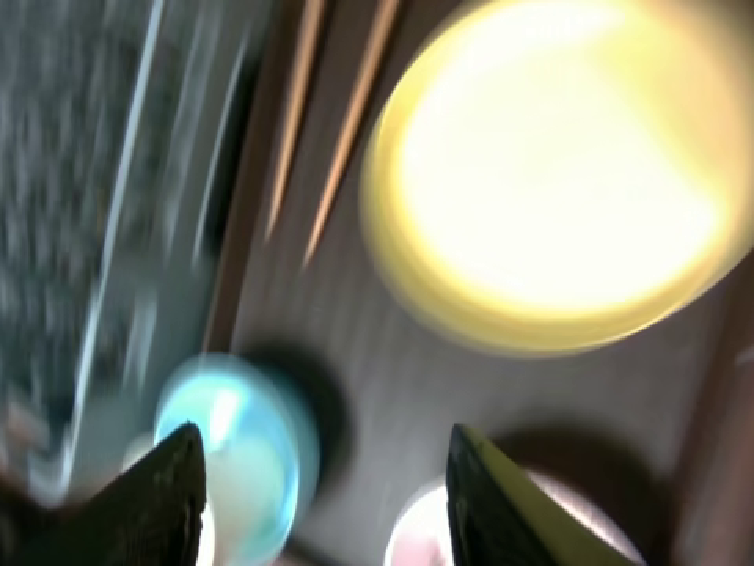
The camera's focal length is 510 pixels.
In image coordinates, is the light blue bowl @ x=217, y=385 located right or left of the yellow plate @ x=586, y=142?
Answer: left
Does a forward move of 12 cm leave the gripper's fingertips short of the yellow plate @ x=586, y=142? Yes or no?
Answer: yes
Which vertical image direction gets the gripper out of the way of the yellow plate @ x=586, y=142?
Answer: down
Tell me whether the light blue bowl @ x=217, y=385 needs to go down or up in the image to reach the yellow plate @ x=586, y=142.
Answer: up
